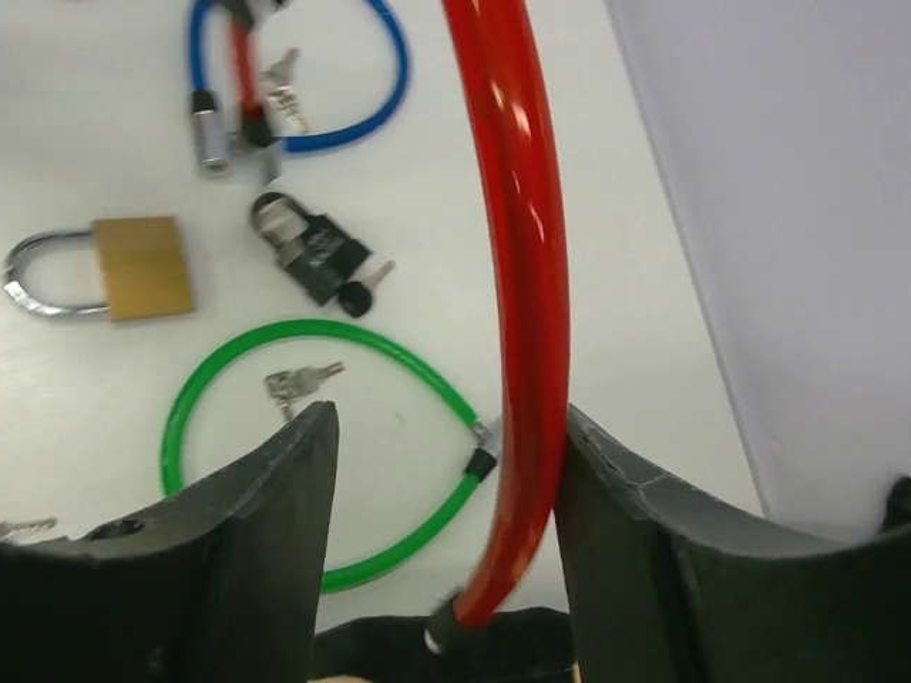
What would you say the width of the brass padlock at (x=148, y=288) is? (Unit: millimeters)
54 millimeters

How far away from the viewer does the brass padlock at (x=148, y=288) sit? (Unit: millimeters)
388 millimeters

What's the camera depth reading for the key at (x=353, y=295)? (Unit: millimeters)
466 millimeters

